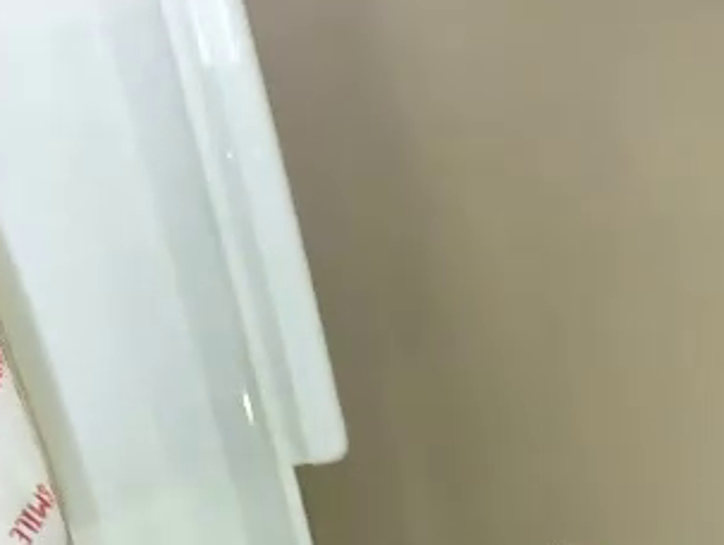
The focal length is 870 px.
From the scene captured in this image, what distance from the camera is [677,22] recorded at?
23.7cm

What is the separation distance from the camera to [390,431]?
0.251m

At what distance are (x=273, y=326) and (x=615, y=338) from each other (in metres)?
0.108

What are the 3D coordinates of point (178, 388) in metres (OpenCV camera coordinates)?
(-0.050, 0.032, 0.232)

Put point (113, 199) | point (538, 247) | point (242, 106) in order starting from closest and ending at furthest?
point (242, 106) < point (113, 199) < point (538, 247)

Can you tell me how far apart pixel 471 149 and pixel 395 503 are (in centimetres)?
10.7

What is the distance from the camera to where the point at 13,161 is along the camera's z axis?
21.3 cm

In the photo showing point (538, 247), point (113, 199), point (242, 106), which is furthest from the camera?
point (538, 247)

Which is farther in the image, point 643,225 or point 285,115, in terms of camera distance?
point 643,225

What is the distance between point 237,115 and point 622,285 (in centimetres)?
12.5

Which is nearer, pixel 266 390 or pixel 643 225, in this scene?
pixel 266 390

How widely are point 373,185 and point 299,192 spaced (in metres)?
0.020

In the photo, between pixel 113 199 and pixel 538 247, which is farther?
pixel 538 247

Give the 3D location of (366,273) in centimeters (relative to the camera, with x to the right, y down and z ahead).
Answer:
(0.1, 0.0, 24.0)

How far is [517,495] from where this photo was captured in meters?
0.261

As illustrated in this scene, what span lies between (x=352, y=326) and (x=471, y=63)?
8.0 centimetres

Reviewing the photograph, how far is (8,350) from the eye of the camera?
223 mm

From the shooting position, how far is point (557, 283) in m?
0.248

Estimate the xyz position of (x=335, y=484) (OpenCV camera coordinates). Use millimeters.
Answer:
(-7, 63, 253)

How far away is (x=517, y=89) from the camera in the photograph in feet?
0.772

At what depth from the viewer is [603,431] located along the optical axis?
26.1cm

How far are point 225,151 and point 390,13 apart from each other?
6.2 cm

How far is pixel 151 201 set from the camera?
8.67 inches
